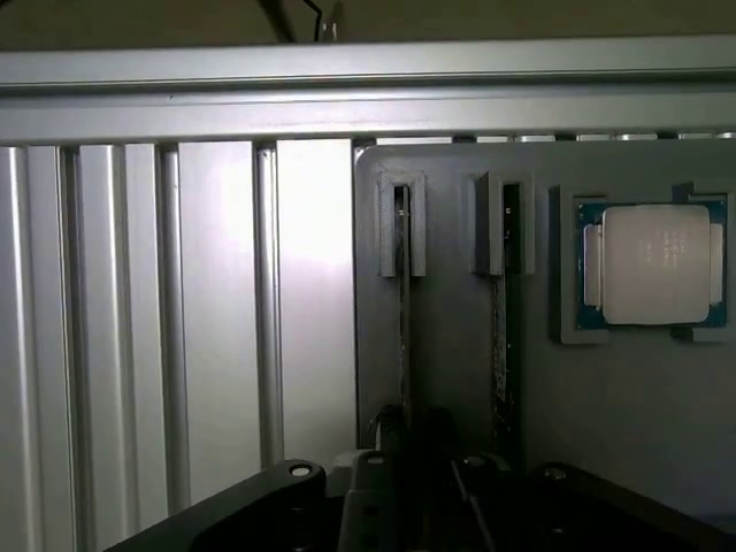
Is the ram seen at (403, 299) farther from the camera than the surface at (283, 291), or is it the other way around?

The surface at (283, 291).

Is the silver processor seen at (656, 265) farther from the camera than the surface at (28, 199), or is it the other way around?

The surface at (28, 199).

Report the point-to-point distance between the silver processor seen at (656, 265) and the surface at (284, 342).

~14.0 centimeters.

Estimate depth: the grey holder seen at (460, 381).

~17.1 centimeters.

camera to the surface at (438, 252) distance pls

~16.9 centimeters.

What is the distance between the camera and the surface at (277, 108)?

~17.8 centimeters.

